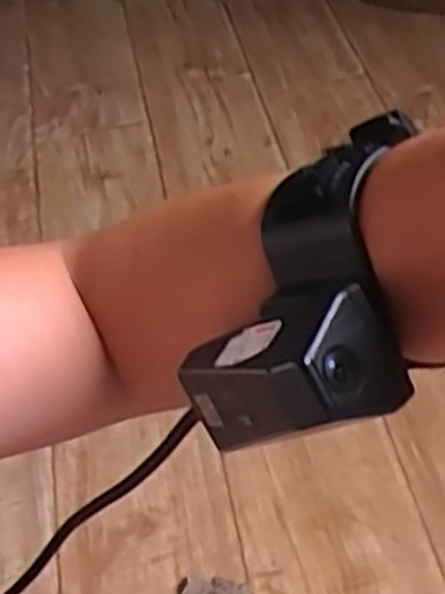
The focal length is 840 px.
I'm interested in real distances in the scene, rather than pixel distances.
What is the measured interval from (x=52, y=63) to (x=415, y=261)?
1078 millimetres

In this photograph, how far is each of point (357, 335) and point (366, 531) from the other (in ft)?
1.717

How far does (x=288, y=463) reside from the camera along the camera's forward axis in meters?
0.735

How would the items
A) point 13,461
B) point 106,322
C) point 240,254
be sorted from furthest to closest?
point 13,461 → point 106,322 → point 240,254

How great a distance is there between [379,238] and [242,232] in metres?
0.051

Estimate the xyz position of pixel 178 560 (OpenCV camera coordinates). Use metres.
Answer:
(-0.034, 0.212, 0.688)

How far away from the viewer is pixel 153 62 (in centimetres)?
118.5

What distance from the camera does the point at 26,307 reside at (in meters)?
0.273

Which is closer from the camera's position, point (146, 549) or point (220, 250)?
point (220, 250)

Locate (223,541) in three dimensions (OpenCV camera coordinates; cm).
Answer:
(0.2, 19.9, 69.0)

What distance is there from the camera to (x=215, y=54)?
115.5cm

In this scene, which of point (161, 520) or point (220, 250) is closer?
point (220, 250)

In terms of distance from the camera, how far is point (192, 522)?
70.6cm

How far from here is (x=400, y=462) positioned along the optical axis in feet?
2.355

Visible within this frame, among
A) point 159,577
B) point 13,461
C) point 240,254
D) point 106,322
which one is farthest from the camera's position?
point 13,461

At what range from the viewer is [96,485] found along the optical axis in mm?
753

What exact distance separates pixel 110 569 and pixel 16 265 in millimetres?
465

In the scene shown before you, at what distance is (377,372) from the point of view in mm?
198

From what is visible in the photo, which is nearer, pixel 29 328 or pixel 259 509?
pixel 29 328

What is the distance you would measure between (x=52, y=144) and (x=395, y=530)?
2.116ft

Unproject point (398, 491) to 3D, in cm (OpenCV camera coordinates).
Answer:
(14.9, 16.4, 70.1)

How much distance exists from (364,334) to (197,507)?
21.47 inches

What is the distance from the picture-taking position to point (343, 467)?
72.6cm
